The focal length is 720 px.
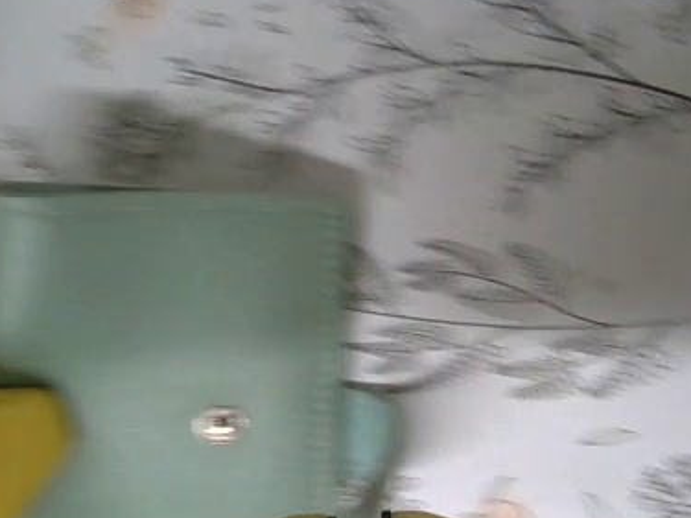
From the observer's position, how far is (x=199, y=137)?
0.17 meters

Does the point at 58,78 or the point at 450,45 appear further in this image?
the point at 58,78

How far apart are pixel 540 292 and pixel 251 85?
0.08m

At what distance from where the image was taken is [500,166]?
5.99 inches

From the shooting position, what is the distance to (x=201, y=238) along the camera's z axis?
0.15m

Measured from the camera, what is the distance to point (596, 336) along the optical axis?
5.99 inches

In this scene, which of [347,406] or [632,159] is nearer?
[632,159]

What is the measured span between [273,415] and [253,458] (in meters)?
0.01

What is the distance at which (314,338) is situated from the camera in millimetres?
157

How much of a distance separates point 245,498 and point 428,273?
0.07 meters

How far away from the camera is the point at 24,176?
0.18 metres

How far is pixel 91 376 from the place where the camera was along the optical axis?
15.5 centimetres

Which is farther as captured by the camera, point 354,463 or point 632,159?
point 354,463

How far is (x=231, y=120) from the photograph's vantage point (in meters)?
0.17

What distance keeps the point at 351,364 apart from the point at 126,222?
0.194ft

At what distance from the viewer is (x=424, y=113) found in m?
0.15

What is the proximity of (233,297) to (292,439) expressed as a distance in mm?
35

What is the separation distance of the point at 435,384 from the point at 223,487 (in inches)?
2.10

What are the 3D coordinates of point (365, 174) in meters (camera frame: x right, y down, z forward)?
(0.004, -0.019, 0.160)

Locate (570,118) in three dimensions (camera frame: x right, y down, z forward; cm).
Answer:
(4.6, -2.9, 14.8)

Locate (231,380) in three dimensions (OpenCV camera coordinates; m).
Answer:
(-0.025, 0.027, 0.158)
